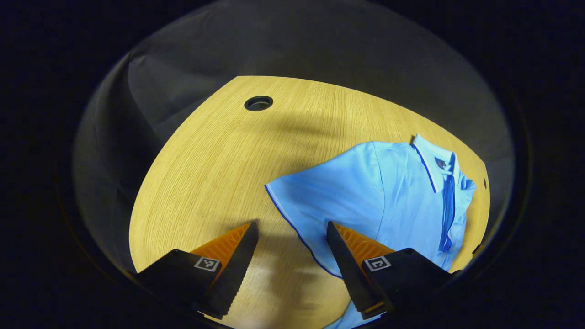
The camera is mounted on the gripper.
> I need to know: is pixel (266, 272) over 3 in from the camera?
yep
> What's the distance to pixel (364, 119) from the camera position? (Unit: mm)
239
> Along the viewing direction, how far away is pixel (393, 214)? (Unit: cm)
15.0
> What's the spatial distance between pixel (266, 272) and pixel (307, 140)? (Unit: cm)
20.4
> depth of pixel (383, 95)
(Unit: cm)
26.2
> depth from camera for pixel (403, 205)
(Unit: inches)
6.1
